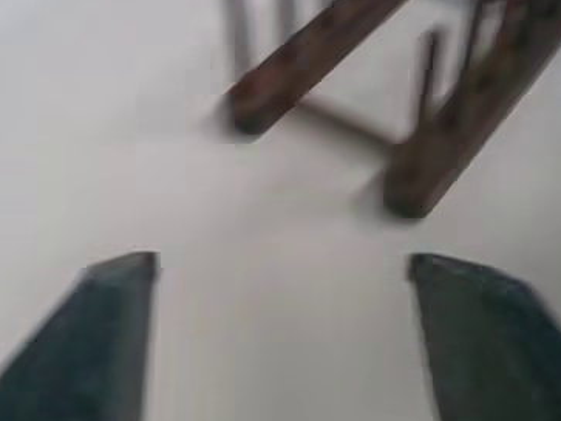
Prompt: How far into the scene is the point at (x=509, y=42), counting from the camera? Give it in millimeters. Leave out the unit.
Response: 294

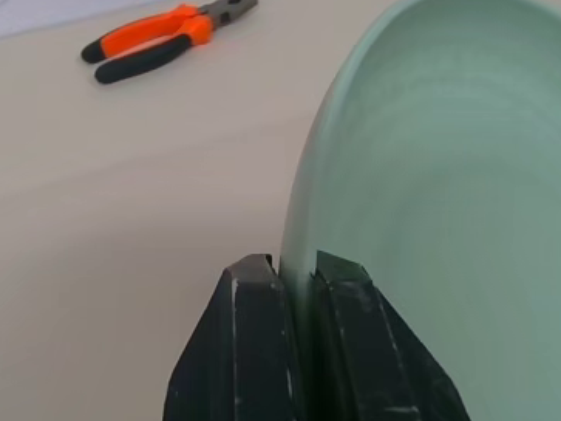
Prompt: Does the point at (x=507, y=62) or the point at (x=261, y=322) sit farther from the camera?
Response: point at (x=507, y=62)

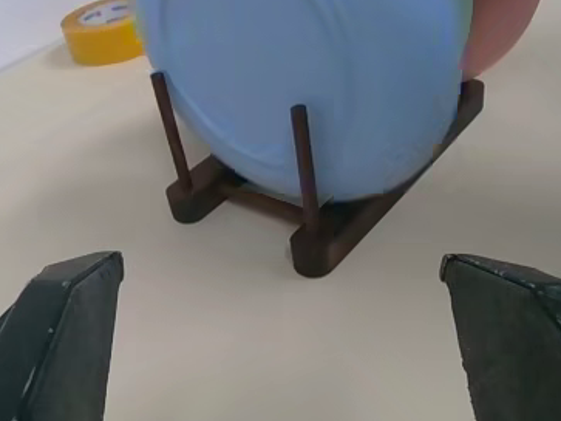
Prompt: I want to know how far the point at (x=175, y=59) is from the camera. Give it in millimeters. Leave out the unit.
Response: 300

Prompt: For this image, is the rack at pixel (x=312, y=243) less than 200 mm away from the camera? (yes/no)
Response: No

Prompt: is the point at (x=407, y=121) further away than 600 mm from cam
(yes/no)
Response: No

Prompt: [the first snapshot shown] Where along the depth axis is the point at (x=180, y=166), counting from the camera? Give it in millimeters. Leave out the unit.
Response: 293

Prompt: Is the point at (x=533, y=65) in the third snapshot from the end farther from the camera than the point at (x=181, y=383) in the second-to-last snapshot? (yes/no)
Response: Yes

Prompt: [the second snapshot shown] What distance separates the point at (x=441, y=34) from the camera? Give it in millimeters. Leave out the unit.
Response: 167

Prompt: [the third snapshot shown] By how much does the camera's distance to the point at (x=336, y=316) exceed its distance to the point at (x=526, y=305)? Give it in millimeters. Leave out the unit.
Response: 201

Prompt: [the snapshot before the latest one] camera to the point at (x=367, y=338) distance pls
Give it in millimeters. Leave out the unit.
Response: 72

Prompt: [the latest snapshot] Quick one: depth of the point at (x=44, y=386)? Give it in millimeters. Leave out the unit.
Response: 63

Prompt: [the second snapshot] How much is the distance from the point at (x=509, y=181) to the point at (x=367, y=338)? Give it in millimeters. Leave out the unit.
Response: 124

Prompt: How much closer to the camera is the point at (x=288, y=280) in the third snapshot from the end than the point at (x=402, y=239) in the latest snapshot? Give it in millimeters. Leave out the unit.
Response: 67

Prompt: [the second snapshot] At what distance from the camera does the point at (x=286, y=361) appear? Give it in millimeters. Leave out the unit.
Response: 69

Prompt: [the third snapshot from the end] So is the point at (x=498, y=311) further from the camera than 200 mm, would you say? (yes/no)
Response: No

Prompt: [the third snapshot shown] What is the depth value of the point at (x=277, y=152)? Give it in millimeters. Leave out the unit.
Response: 295

